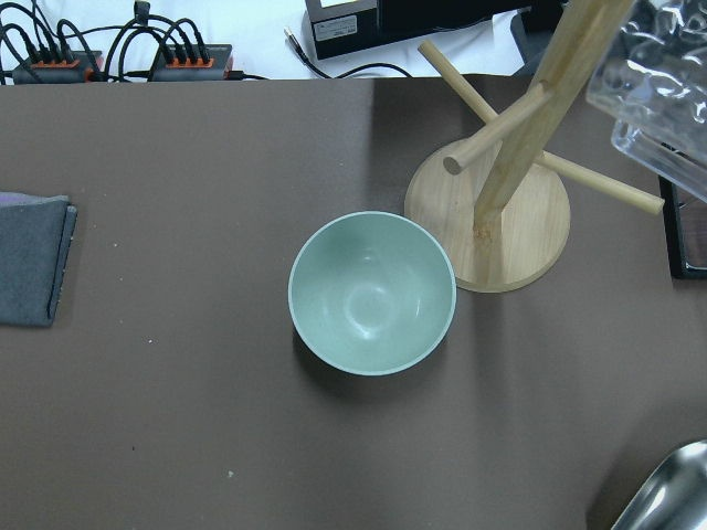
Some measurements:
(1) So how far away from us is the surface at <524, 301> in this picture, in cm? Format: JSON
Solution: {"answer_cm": 45.5}
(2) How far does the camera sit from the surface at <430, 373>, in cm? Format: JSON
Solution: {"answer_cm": 44.4}
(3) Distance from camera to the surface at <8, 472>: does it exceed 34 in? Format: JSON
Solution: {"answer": false}
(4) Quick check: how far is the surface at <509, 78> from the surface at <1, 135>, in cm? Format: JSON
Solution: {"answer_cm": 52.7}
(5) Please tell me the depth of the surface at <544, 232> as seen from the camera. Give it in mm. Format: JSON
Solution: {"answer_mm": 459}
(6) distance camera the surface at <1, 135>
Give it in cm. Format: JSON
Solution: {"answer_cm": 53.0}
